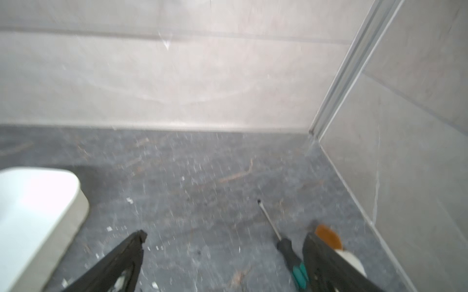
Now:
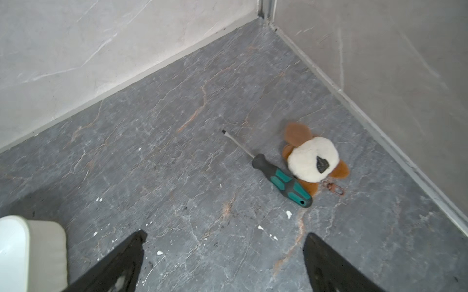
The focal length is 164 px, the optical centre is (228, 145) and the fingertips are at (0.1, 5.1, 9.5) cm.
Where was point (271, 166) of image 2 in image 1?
[296, 257]
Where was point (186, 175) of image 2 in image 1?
[212, 222]
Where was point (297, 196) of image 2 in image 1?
out of view
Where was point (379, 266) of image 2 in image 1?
out of view
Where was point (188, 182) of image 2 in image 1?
[211, 229]
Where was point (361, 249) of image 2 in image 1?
out of view
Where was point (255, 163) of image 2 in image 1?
[281, 244]
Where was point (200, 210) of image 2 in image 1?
[211, 263]
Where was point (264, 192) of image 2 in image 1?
[280, 281]
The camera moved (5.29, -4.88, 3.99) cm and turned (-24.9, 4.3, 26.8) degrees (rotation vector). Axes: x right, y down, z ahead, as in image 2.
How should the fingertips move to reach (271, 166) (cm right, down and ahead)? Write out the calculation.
In image 1: (296, 257)
Lens distortion: small, but non-square pixels can throw off triangulation
Estimated depth ~ 26.1 cm
Right of the camera ~ 6.9 cm
Down from the camera ~ 3.1 cm
From the fingertips = (right, down, depth) - fingertips = (6.9, 3.1, 26.1) - (0.1, 5.1, 9.5) = (6.8, -2.0, 16.6) cm
Would closing now pinch that exact spot? no
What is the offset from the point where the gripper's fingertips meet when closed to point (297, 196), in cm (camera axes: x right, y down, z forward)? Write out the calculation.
In image 1: out of view, so can't triangulate
Estimated depth ~ 23.7 cm
Right of the camera ~ 10.0 cm
Down from the camera ~ 6.8 cm
From the fingertips = (right, down, depth) - fingertips = (10.0, 6.8, 23.7) - (0.1, 5.1, 9.5) = (9.9, 1.7, 14.2) cm
Would closing now pinch that exact spot? no
